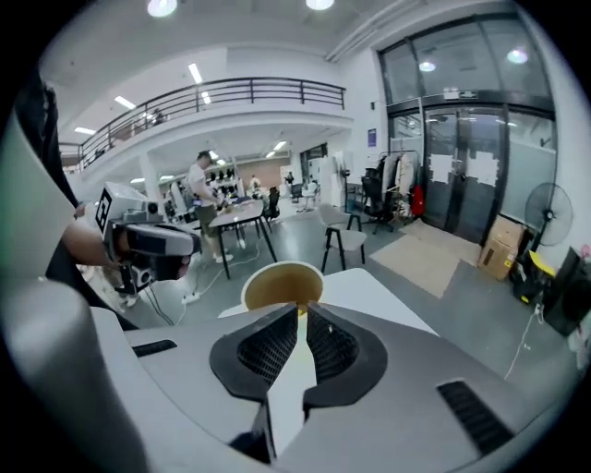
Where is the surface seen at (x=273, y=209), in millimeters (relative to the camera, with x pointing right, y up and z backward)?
(-804, 727, -3728)

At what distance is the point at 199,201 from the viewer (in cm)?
170.2

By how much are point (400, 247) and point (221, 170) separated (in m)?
4.394

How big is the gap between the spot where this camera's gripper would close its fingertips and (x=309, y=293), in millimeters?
292

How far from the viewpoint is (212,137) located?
2956 millimetres

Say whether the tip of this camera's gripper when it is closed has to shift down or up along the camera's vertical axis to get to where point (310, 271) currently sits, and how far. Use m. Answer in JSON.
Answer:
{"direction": "down", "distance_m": 0.034}

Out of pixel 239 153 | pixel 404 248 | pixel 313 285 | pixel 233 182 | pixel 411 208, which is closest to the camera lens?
pixel 313 285

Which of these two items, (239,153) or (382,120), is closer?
(382,120)

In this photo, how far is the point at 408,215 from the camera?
251.6 cm

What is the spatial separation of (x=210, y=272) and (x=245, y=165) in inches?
163.72

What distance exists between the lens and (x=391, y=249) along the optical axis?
1.879m

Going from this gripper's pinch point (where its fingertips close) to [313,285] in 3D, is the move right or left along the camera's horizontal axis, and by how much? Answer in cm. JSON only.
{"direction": "right", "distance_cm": 3.4}

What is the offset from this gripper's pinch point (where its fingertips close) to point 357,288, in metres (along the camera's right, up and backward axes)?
(0.207, -0.141, -0.369)

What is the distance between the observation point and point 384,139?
8.830ft

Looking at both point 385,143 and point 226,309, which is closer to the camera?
point 226,309

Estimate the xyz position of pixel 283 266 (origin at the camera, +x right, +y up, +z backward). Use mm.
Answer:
(-53, -81, -359)

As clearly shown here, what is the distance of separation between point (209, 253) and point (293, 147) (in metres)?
4.504

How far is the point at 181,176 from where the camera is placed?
2527 millimetres

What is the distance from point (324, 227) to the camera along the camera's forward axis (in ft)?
9.642

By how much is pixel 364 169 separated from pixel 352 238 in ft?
9.713

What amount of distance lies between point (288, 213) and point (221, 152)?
3160 mm

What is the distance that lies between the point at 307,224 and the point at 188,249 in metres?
3.111

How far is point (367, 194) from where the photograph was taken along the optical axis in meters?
2.310

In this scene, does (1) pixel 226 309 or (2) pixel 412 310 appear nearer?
(2) pixel 412 310

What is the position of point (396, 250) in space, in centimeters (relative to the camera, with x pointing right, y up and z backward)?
(138.1, -22.2, -184.0)

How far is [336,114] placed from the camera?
2.924 m

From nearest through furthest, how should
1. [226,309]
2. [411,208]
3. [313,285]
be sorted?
[313,285]
[226,309]
[411,208]
